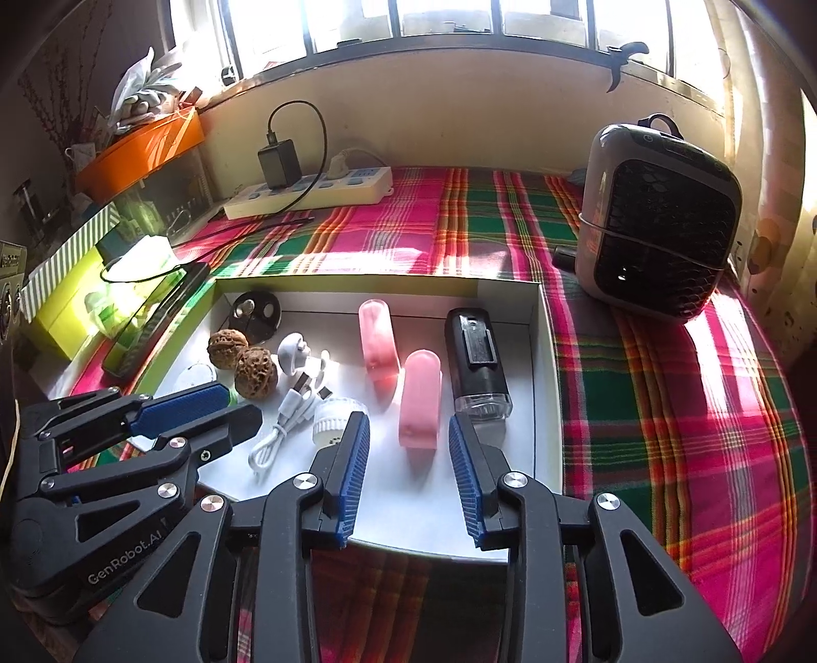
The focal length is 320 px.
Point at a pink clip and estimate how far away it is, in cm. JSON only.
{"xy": [418, 429], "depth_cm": 13.7}
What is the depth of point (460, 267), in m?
0.246
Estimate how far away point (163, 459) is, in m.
0.082
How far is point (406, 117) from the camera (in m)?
0.375
